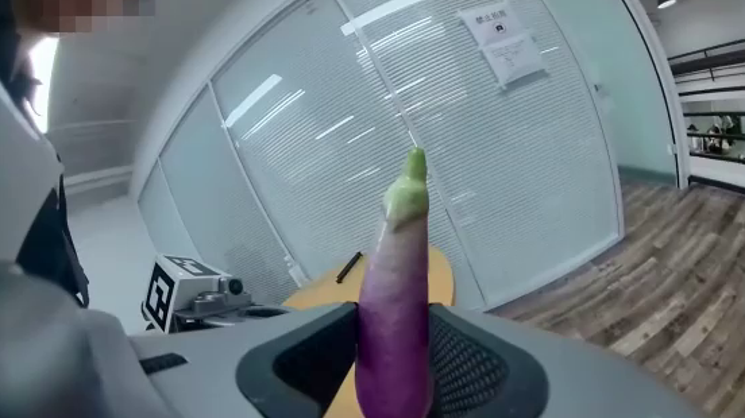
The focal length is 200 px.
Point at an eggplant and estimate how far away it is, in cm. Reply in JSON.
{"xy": [398, 322], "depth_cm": 9.8}
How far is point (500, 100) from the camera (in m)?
0.927
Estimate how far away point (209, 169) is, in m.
1.219
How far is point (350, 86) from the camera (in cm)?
100.7
